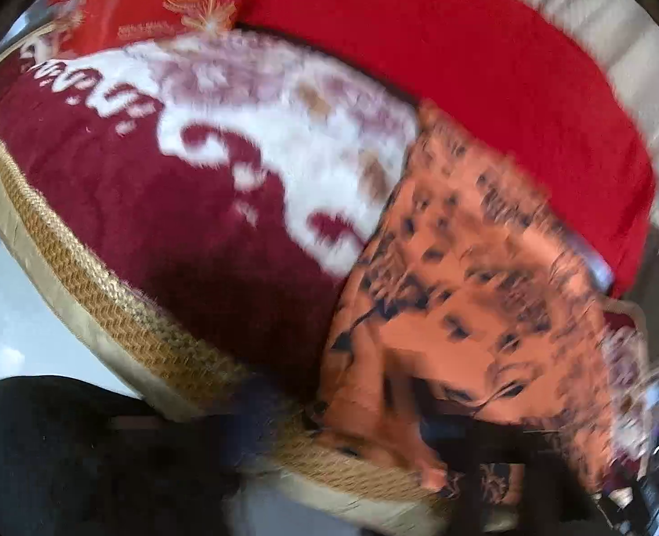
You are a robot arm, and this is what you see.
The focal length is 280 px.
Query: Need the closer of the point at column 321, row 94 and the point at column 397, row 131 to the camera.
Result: the point at column 321, row 94
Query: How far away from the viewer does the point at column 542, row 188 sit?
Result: 17.6 inches
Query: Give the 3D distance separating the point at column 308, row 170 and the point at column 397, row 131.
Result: 6.5 inches
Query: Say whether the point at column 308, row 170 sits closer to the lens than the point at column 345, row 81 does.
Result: yes
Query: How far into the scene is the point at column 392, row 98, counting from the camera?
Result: 13.6 inches
